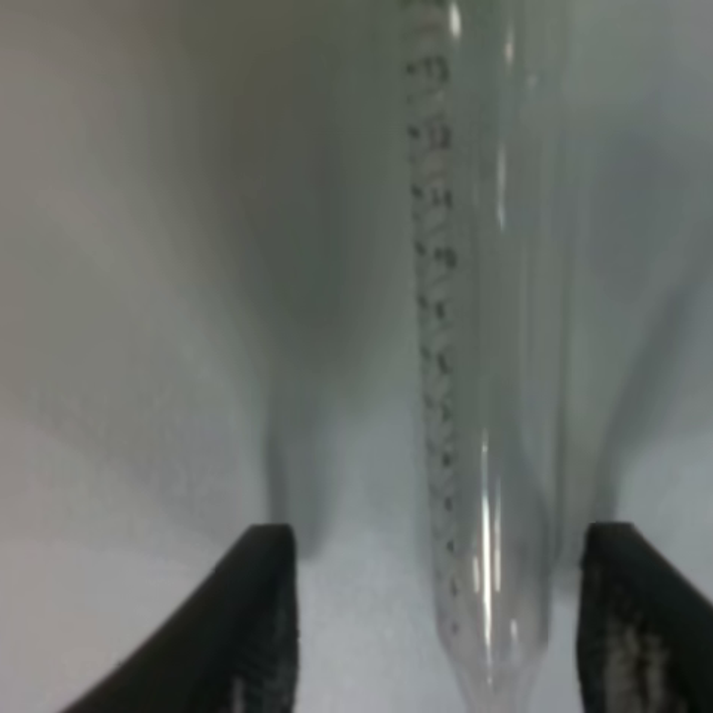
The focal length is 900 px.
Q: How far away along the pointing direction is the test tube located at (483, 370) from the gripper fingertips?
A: Looks like 7 mm.
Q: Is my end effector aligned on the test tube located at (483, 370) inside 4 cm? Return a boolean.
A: True
